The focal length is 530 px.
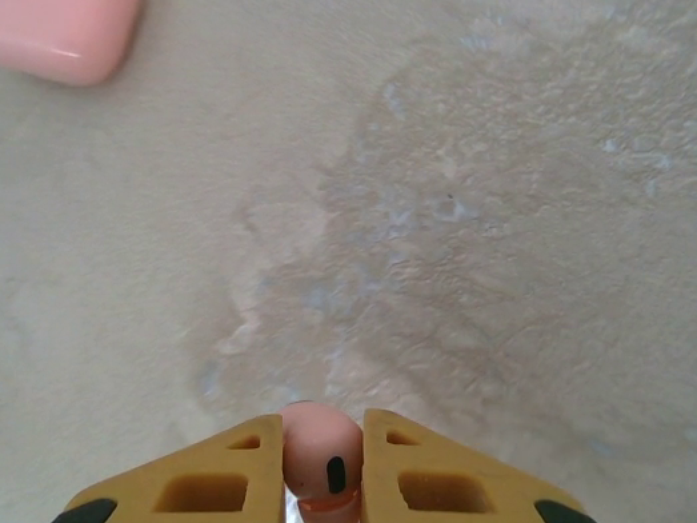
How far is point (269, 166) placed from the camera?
14.9cm

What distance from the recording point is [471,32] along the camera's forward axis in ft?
0.446

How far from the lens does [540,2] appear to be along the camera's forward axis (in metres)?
0.132

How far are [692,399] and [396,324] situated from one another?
65 mm

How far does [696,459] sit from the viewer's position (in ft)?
0.372

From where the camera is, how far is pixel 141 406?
0.506ft

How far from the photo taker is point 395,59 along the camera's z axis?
141mm

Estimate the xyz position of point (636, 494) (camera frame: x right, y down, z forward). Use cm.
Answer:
(6.2, 5.0, 11.6)

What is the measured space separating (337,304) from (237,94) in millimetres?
70

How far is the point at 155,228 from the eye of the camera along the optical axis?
0.522 feet

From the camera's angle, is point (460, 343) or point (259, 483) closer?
point (259, 483)

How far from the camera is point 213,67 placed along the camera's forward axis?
0.159 m

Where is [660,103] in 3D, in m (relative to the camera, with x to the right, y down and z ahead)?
(0.071, -0.036, 0.122)

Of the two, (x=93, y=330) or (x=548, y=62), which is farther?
(x=93, y=330)

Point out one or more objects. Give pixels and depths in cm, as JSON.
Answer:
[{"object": "tiny salmon-pink plastic earbud", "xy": [323, 459], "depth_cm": 8.3}]

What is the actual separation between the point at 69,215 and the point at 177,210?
0.043m
